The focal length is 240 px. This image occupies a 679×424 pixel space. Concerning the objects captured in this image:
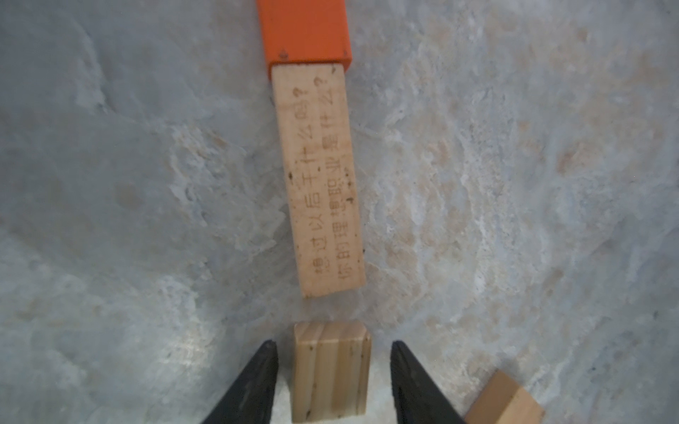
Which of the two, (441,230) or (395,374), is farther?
(441,230)

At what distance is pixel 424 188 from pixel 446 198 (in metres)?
0.013

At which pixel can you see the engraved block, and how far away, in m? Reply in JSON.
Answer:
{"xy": [319, 180], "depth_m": 0.083}

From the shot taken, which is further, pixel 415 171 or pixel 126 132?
pixel 415 171

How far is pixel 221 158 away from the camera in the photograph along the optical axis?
8.8cm

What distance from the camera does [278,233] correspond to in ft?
0.311

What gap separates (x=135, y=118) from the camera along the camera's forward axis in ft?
0.263

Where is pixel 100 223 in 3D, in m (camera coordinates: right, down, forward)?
(-0.079, 0.002, 0.080)

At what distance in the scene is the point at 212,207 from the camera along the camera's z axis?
3.47 inches

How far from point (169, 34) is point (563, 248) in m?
0.208

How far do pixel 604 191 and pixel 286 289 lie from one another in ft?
0.616

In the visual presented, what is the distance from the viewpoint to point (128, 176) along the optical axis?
0.081 m

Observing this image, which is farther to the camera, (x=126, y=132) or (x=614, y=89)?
(x=614, y=89)

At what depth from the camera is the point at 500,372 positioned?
12.7cm

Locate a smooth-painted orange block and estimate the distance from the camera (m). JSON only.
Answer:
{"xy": [303, 29], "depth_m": 0.077}

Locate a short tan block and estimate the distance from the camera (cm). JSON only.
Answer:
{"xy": [330, 374], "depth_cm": 9.0}

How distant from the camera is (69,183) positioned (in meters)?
0.077

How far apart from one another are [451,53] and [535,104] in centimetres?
5.4

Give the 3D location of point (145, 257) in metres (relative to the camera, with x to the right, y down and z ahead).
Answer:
(-0.067, 0.014, 0.084)

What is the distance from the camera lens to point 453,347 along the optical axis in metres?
0.121
